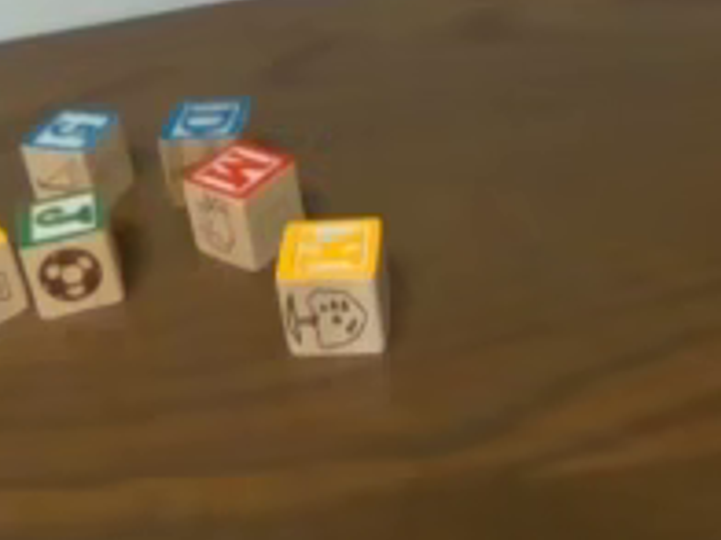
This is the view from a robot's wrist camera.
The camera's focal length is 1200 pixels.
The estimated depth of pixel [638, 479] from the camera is 32.4 centimetres.
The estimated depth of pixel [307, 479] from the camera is 33.4 centimetres.
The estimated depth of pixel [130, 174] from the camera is 46.8 centimetres.
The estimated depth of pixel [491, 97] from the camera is 49.5 centimetres.
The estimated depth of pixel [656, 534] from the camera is 30.9 centimetres.
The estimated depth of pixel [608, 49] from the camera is 51.5 centimetres.
